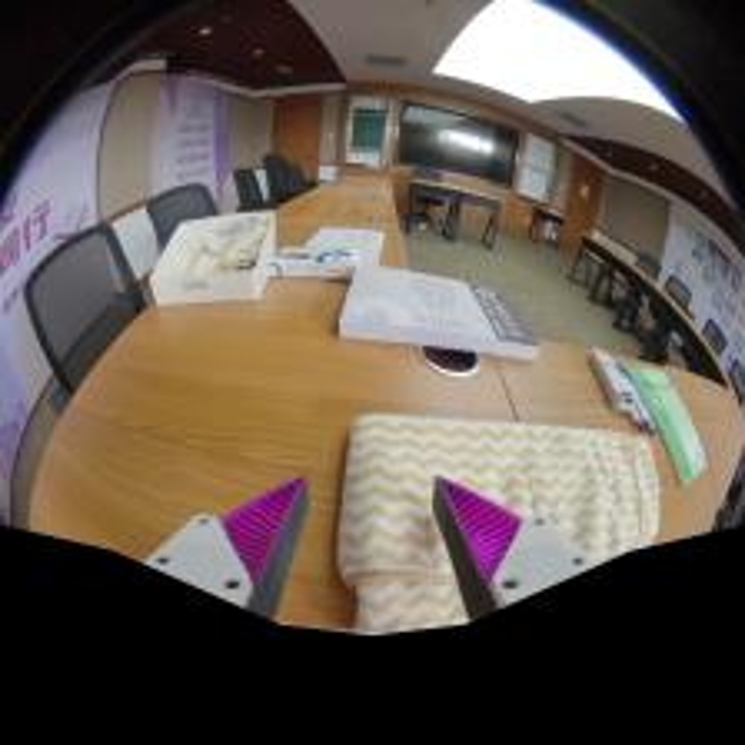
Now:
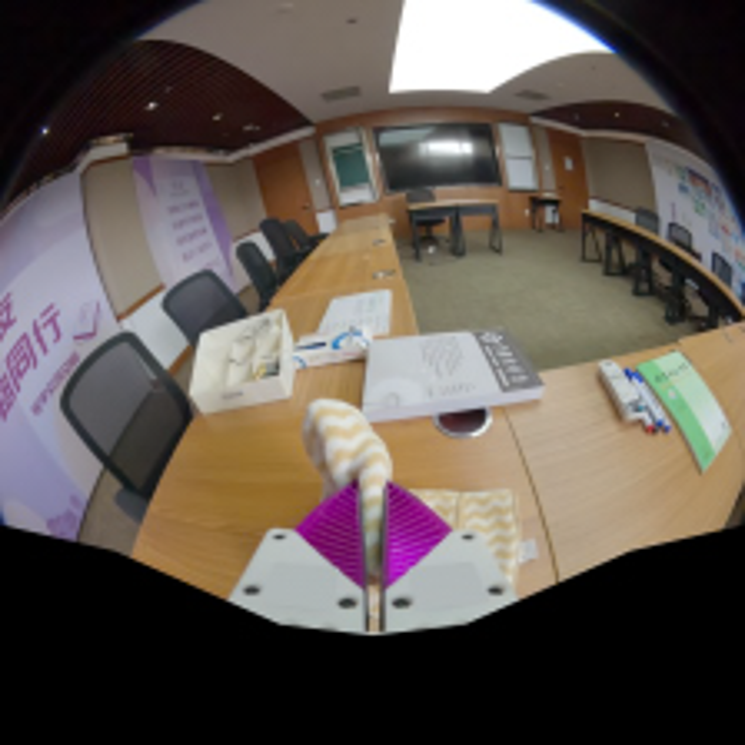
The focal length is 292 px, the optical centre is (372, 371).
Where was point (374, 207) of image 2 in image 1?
[378, 172]
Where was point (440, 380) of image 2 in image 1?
[432, 312]
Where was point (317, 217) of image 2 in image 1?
[319, 169]
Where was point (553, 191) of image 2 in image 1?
[560, 210]
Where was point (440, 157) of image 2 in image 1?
[458, 147]
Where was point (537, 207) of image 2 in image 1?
[538, 220]
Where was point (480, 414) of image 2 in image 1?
[469, 357]
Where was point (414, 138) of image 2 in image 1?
[439, 121]
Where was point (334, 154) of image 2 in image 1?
[356, 114]
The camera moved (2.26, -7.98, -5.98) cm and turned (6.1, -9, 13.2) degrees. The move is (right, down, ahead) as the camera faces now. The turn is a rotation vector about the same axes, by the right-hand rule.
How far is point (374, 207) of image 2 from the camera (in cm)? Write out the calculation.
Same point in image 1: (378, 172)
Lens distortion: too large to triangulate
Estimated depth ≈ 498.6 cm
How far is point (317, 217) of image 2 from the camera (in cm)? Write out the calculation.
Same point in image 1: (319, 169)
Lens distortion: too large to triangulate
Estimated depth ≈ 514.7 cm
